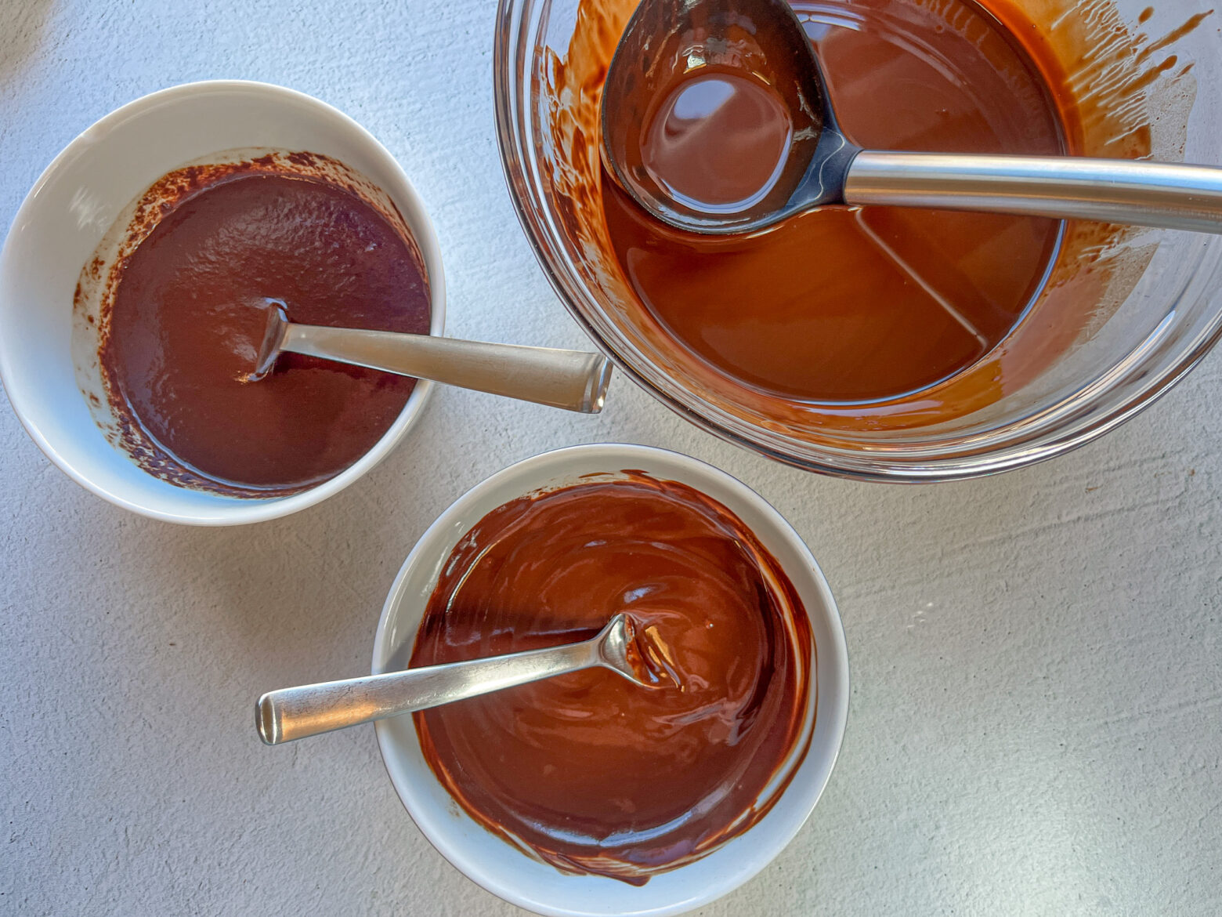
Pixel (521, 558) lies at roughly 31 cm from the camera.
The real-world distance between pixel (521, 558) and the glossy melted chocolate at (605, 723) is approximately 5 cm.
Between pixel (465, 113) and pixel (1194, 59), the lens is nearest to pixel (1194, 59).
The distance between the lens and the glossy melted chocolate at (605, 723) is 30 cm.
